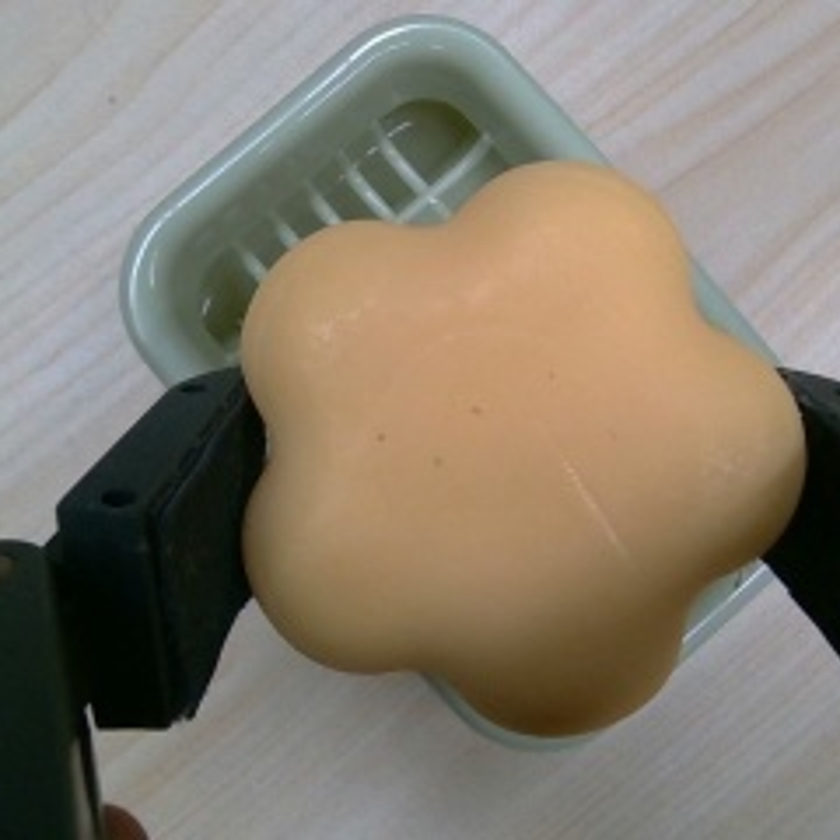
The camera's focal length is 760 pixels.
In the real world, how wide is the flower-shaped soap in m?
0.057 meters.
